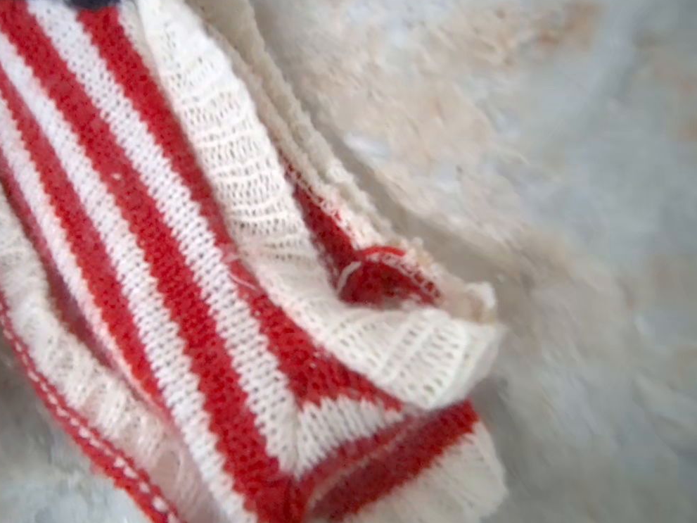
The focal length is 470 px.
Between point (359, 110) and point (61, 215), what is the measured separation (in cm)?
7.8

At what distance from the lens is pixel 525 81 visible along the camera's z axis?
0.120 m

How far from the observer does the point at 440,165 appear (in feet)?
0.395

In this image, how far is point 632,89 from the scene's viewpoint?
116mm

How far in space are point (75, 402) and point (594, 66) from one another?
5.48 inches

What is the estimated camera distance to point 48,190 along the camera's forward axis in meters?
0.106

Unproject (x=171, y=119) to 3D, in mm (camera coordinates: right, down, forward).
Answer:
(-41, -30, 103)

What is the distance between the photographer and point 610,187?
11.5 cm

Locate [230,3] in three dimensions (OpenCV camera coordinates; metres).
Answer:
(-0.029, -0.057, 0.111)

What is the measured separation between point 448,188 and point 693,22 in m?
0.058

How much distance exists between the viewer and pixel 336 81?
12.7 centimetres

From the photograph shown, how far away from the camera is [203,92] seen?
102 millimetres

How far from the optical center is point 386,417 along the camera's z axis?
91 millimetres

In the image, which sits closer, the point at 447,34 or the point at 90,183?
the point at 90,183

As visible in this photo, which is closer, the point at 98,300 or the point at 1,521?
the point at 98,300

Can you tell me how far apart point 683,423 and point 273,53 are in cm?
12.4

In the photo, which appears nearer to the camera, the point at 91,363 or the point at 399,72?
the point at 91,363

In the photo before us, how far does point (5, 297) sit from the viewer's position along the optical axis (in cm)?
11.0

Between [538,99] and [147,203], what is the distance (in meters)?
0.091

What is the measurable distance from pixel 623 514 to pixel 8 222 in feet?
0.513

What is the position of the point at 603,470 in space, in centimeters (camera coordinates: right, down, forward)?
(5.2, 4.2, 10.9)
